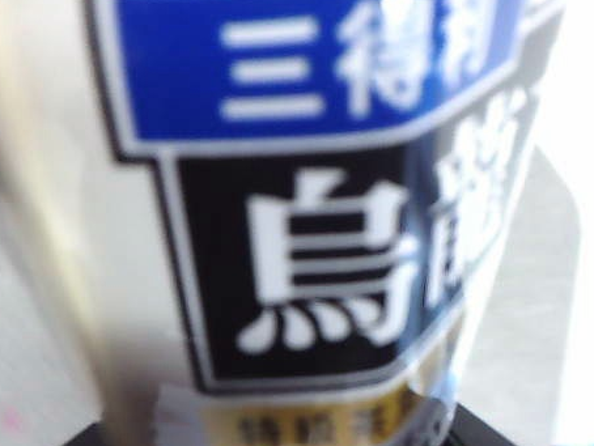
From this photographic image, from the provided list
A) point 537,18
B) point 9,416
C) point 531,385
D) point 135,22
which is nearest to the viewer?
point 135,22

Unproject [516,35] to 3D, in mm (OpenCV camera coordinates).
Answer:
(23, -19, 63)

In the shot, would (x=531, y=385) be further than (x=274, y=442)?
Yes

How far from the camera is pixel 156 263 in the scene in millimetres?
57

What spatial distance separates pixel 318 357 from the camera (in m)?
0.063

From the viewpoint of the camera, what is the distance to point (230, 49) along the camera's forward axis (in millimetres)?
50

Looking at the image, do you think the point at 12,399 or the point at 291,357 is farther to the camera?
the point at 12,399

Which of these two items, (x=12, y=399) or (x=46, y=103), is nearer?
(x=46, y=103)

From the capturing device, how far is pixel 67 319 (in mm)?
65

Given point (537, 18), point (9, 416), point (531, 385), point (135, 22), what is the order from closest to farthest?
point (135, 22)
point (537, 18)
point (9, 416)
point (531, 385)

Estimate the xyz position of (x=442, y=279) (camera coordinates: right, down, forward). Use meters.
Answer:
(0.016, 0.006, 0.067)

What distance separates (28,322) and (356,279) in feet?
0.879

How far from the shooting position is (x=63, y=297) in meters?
0.063

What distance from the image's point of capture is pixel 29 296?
0.291 meters

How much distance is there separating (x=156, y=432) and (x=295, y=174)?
36 millimetres

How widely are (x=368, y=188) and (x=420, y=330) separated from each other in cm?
2.0

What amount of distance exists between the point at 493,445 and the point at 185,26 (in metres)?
0.075

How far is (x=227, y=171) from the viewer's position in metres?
0.054

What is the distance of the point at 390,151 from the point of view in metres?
0.055

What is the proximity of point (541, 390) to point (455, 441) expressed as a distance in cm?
36.7

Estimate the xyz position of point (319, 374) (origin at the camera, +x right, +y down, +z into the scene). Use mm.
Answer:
(3, 17, 64)

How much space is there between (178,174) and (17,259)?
0.276 metres

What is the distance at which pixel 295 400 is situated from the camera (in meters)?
0.065
